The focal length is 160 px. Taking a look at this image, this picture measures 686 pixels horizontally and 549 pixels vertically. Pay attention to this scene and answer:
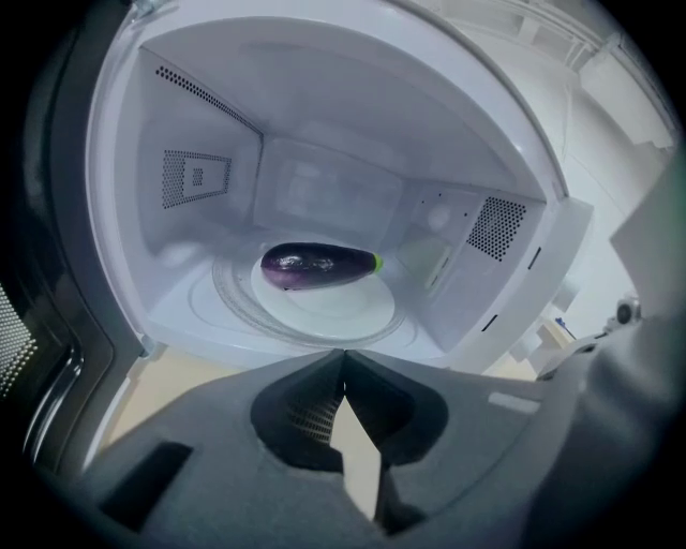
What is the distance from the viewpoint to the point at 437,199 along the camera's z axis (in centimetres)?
20.5

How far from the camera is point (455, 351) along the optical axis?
5.82 inches

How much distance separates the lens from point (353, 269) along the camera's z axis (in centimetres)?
17.5

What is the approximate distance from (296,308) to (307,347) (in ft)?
0.132

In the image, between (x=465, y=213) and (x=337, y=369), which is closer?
(x=337, y=369)

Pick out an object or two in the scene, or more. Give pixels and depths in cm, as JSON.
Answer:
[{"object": "white plate", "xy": [331, 311], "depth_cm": 15.6}, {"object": "eggplant", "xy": [318, 265], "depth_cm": 15.1}]

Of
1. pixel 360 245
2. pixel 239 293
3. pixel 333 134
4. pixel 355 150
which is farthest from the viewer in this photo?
pixel 360 245

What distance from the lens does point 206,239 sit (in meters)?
0.167

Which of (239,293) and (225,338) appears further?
(239,293)

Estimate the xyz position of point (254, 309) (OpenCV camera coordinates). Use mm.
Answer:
(-76, 33, 130)

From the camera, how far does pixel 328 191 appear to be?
0.962 feet

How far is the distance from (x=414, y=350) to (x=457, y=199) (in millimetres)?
188

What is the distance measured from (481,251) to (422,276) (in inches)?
3.44

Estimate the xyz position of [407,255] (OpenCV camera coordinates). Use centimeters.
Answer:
(10.9, -2.6, 25.4)

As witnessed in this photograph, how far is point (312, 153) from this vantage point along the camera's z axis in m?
0.249

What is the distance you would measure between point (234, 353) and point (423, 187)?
0.337 m

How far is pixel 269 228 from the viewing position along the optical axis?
0.968 feet

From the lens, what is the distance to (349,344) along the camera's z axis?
0.136 metres
